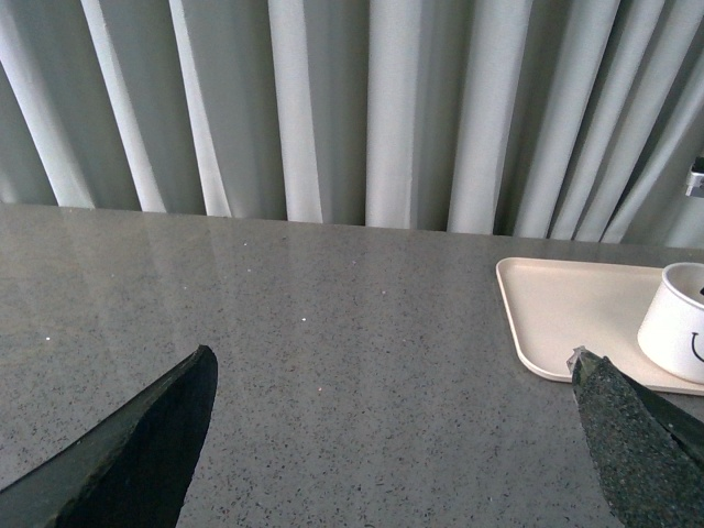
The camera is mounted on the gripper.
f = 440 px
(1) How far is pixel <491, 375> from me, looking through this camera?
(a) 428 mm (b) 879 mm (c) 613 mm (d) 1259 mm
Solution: (a) 428 mm
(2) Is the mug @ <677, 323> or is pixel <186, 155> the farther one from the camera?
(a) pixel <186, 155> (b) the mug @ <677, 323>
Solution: (a) pixel <186, 155>
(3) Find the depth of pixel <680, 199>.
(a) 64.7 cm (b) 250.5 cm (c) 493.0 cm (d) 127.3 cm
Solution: (a) 64.7 cm
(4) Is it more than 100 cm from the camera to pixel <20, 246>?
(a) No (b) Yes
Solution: (a) No
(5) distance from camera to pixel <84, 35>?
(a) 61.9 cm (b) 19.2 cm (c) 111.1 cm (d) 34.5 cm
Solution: (a) 61.9 cm
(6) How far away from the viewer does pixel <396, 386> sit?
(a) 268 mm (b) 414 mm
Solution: (b) 414 mm
